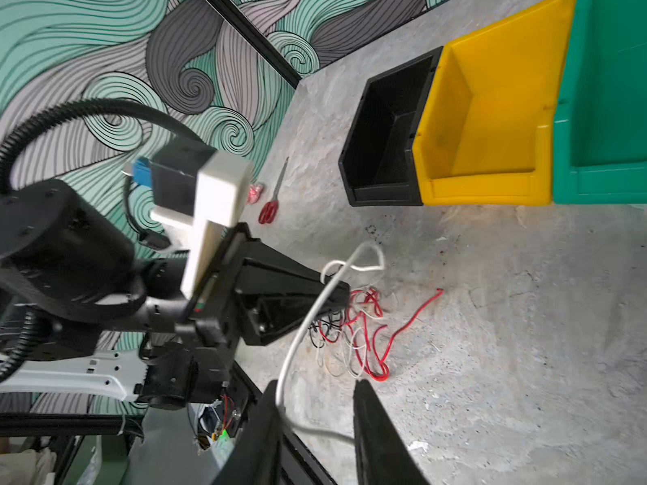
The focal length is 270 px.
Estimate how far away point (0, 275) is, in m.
0.152
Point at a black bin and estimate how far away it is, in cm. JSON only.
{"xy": [377, 156], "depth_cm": 44.0}
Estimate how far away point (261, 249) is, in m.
0.204
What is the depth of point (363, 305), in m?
0.372
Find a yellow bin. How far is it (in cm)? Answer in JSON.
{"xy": [482, 143], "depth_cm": 33.4}
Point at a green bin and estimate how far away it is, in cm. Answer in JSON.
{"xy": [624, 145], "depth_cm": 23.9}
